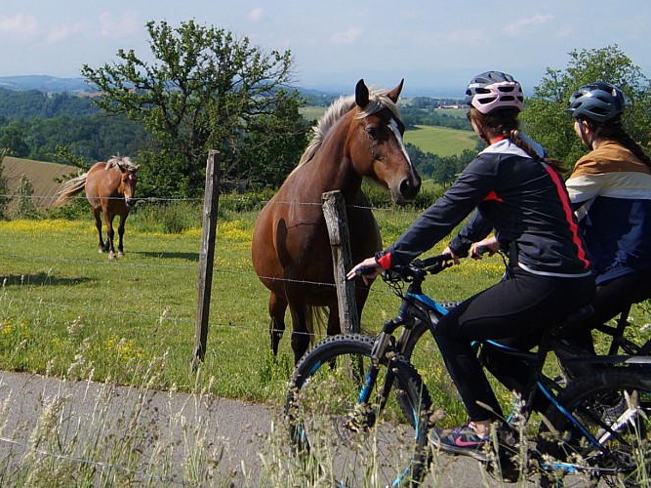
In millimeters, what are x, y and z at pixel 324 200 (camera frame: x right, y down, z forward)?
(-7, -335, 6071)

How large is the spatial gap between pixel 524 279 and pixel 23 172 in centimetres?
7301

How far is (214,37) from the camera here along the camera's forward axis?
43395mm

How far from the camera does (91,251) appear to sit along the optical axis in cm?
1961

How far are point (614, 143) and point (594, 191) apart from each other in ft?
1.02

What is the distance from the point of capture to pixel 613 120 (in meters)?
4.38

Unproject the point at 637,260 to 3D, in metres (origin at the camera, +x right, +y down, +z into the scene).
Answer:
(1.66, 0.09, 4.16)

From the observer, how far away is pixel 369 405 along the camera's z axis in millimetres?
4155

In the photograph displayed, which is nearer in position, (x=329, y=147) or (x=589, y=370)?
(x=589, y=370)

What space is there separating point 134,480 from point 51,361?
0.81 m

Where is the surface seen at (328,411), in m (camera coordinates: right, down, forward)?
(0.01, 0.76, 3.58)

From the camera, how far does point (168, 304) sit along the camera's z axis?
516 inches

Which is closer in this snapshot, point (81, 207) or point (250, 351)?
point (250, 351)

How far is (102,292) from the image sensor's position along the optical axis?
1363 centimetres

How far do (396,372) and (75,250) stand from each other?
17063 mm

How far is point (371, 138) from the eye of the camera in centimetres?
611

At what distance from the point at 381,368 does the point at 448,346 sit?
50 cm

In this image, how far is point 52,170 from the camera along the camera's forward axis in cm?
7246

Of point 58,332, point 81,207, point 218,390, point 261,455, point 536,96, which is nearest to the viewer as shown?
point 261,455

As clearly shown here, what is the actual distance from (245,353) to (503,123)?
567cm

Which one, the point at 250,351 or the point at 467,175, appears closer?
the point at 467,175

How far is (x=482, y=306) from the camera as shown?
12.2 feet

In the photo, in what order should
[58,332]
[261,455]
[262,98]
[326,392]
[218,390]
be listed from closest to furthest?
1. [261,455]
2. [326,392]
3. [218,390]
4. [58,332]
5. [262,98]
